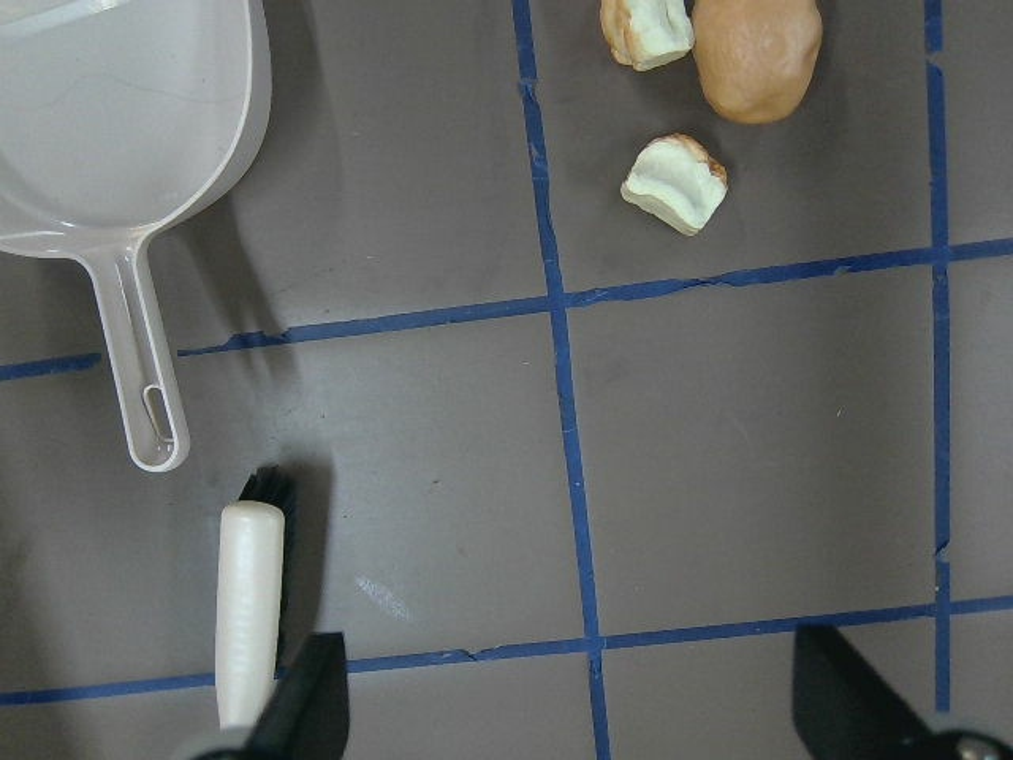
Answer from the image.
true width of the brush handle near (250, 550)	3.7 cm
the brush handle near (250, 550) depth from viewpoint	44.4 cm
